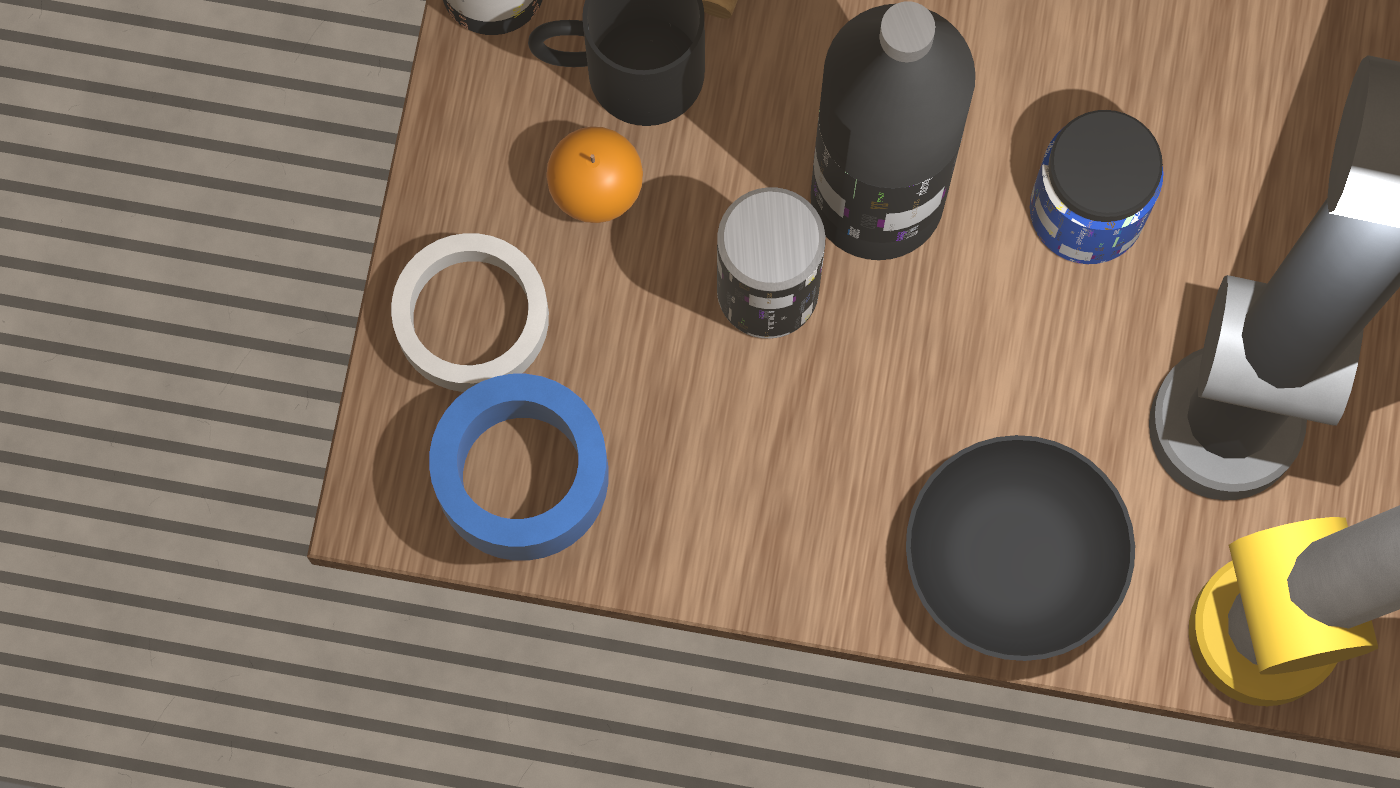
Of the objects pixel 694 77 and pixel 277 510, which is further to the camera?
pixel 277 510

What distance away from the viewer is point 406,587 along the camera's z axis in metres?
2.55

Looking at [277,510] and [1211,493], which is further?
[277,510]

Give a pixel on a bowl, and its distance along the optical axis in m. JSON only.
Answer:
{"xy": [1020, 548], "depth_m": 1.909}

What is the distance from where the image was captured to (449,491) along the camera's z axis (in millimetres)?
1874

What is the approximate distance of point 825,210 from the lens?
191.6 centimetres

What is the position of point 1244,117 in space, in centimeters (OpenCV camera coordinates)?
(35.8, -18.2, 198.1)

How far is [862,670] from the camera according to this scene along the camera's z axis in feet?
8.30

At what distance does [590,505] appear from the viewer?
6.141 ft

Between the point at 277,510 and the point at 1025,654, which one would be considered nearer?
the point at 1025,654

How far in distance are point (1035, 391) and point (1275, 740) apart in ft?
2.29

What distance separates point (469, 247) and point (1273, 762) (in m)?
0.94

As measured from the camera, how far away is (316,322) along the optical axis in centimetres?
260.3

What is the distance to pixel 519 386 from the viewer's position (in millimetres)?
1890

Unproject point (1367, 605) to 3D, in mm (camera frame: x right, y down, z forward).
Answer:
(375, 119, 1692)

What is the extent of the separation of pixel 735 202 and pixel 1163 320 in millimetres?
305

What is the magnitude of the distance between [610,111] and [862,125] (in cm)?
29.3

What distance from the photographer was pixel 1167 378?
6.253 ft
